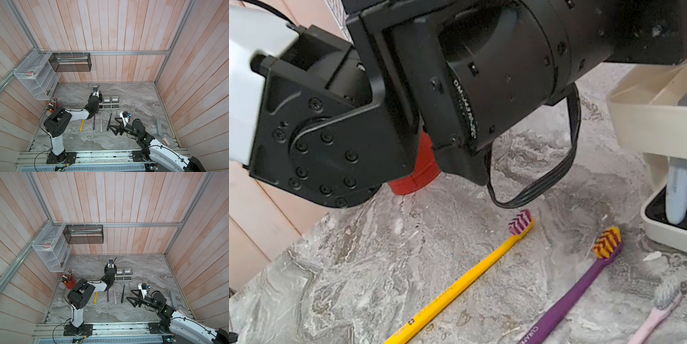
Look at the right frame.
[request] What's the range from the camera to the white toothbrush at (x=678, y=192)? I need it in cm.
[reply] 32.9 cm
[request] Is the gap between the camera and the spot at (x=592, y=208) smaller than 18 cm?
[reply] no
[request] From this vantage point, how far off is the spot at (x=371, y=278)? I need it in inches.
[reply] 19.9 in
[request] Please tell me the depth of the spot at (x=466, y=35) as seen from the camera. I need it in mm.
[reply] 200 mm
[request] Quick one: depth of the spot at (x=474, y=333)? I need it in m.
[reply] 0.366 m
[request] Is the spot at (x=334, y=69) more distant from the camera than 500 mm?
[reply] no
